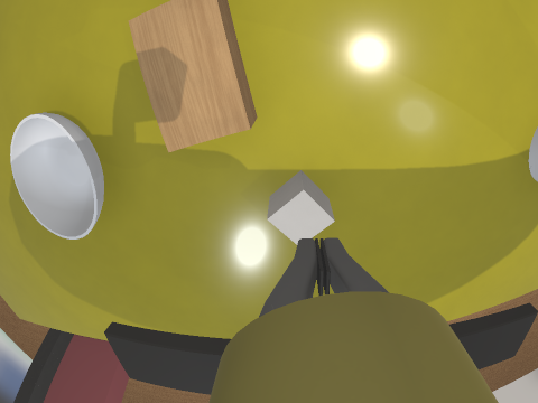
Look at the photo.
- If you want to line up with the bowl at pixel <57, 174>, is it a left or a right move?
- Left, no doubt.
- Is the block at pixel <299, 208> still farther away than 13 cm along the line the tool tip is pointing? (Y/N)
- N.
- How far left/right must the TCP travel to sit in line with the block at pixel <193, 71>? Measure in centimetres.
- Best guess: 7.3 cm to the left.
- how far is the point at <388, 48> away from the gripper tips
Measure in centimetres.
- 15.3 cm.
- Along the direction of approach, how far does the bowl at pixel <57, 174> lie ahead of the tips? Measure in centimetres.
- 8.2 cm forward.
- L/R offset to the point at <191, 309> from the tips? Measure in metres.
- 0.145 m to the left, approximately.
